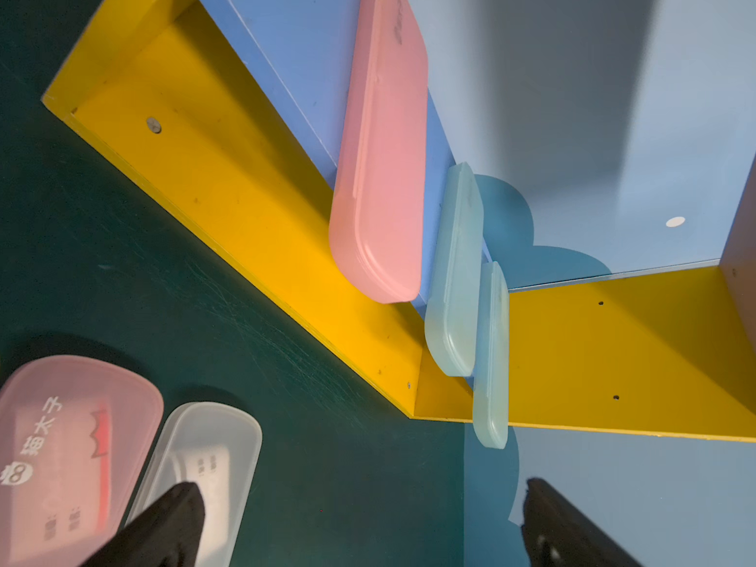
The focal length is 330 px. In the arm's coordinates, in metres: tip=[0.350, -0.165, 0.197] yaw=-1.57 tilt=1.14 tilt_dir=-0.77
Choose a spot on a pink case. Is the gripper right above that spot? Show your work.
Pink case: pixel (377, 210)
Going straight down, the gripper lands at: (108, 438)
Error right in the image ≈ 0.051 m
Error up in the image ≈ 0.112 m
Image right, in the arm's axes = (cos(yaw), sin(yaw)) = (cos(-1.57), sin(-1.57)) = (0.001, -1.000)
Image up, in the arm's axes = (-sin(yaw), cos(yaw)) = (1.000, 0.001)
Move = error right × image right + error up × image up = 0.051 × (0.001, -1.000) + 0.112 × (1.000, 0.001) = (0.112, -0.051) m
Target = tip + move = (0.350, -0.165) + (0.112, -0.051) = (0.462, -0.216) m
Distance to move = √(0.112² + (-0.051)²) = 0.123 m
Lined up (within 0.02 m)? 0.123 ≥ 0.02, so no
